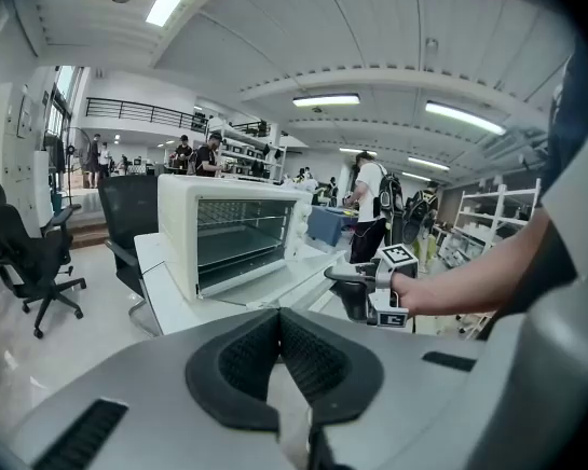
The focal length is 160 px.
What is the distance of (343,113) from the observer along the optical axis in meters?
3.200

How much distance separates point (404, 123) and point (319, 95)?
2.144m

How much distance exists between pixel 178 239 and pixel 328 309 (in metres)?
0.401

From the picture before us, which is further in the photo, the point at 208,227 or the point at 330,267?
the point at 208,227

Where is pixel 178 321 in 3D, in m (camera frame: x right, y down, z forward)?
(-0.234, 0.182, 0.265)

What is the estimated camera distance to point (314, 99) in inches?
88.25

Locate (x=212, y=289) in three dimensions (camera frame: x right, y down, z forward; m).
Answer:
(-0.193, 0.131, 0.348)

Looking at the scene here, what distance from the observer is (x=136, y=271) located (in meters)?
0.507

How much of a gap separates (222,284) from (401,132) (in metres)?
4.577

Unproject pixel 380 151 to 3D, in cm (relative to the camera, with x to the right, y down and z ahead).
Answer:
(293.0, -277.8, 481.9)

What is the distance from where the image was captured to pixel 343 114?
10.638 ft

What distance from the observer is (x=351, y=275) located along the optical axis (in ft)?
1.033

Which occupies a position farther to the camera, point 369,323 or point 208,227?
point 208,227

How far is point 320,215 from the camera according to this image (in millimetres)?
1953

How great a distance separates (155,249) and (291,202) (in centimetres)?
52.5

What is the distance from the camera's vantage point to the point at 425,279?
25.6 cm

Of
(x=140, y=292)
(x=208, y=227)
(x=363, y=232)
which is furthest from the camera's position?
(x=363, y=232)

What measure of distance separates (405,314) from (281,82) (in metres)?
3.542

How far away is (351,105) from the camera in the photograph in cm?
273.3

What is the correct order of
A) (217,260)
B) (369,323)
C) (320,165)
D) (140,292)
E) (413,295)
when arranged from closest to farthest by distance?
(413,295), (369,323), (217,260), (140,292), (320,165)

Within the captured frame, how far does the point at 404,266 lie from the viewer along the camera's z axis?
28.3cm

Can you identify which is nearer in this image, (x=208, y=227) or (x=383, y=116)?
(x=208, y=227)

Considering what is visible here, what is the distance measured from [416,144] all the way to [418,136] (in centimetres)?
95.8
